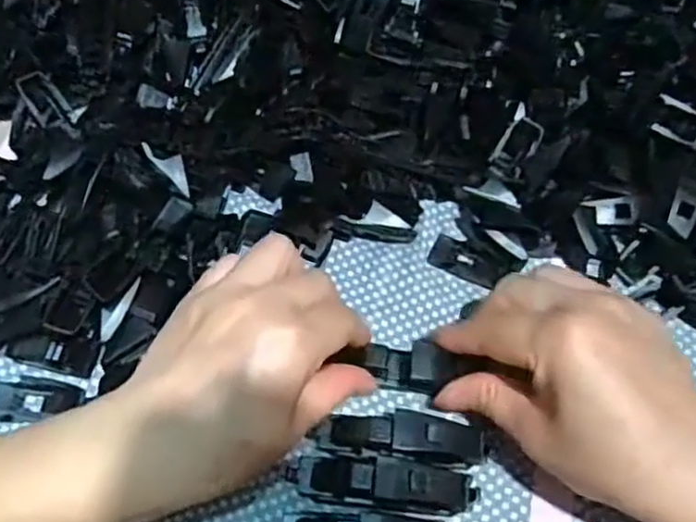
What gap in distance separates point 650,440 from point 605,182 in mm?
166

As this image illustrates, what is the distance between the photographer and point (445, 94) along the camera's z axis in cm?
35.8

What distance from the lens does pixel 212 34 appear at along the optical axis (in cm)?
38.7

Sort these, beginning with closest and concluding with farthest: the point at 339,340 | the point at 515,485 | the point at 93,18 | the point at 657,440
the point at 657,440 < the point at 339,340 < the point at 515,485 < the point at 93,18

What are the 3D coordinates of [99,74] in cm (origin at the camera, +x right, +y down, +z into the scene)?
(-13.8, -10.4, 38.4)

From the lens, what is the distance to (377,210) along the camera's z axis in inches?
14.21

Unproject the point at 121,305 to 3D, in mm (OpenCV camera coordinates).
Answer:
(-107, 21, 330)

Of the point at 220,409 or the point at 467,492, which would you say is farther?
the point at 467,492

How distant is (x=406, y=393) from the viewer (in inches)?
13.15

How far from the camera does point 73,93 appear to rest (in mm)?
382

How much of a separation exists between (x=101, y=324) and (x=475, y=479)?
7.26 inches

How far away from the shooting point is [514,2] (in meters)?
0.381

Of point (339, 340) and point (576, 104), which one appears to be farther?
point (576, 104)

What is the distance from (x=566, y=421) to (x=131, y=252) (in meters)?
0.211

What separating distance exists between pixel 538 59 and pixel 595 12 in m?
0.049

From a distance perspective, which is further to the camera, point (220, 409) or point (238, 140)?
point (238, 140)

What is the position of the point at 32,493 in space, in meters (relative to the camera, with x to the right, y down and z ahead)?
(-0.111, 0.082, 0.248)

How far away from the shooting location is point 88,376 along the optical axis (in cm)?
32.4

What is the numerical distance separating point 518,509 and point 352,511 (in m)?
0.074

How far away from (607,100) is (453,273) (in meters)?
0.126

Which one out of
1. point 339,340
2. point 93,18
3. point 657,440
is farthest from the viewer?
point 93,18

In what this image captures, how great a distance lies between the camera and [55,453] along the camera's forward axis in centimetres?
25.5

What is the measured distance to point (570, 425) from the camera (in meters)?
0.255
